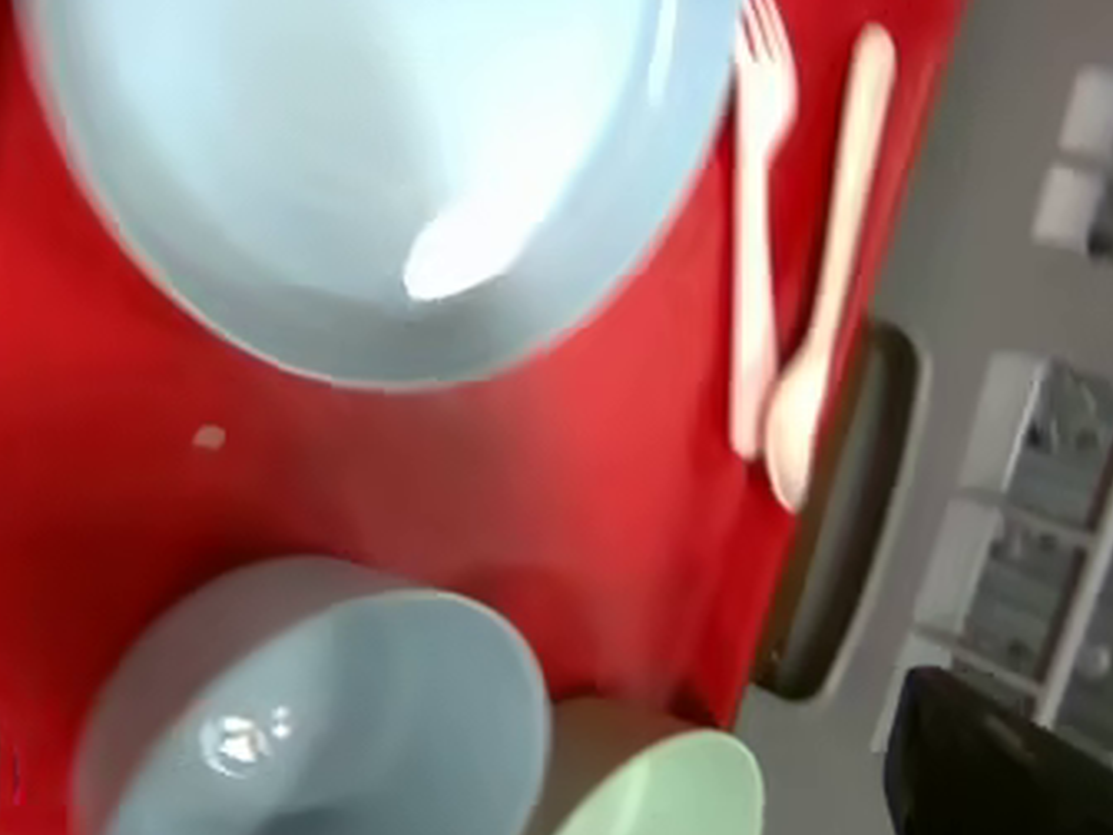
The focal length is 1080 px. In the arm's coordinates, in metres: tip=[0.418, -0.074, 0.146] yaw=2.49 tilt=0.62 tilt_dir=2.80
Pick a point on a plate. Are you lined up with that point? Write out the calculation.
Plate: at (372, 48)
Spot straight below the gripper: (7, 335)
Gap right in the image: about 0.085 m
Gap up in the image: about 0.057 m
Image right, in the arm's axes = (cos(yaw), sin(yaw)) = (cos(2.49), sin(2.49)) = (-0.795, 0.606)
Image up, in the arm's axes = (-sin(yaw), cos(yaw)) = (-0.606, -0.795)
Move = gap right * image right + gap up * image up = 0.085 * (-0.795, 0.606) + 0.057 * (-0.606, -0.795) = (-0.102, 0.006) m
Goal = tip + move = (0.418, -0.074) + (-0.102, 0.006) = (0.316, -0.068) m
Length of the move = sqrt((-0.102)^2 + 0.006^2) = 0.102 m
Lined up (within 0.02 m)? 0.102 >= 0.02, so no
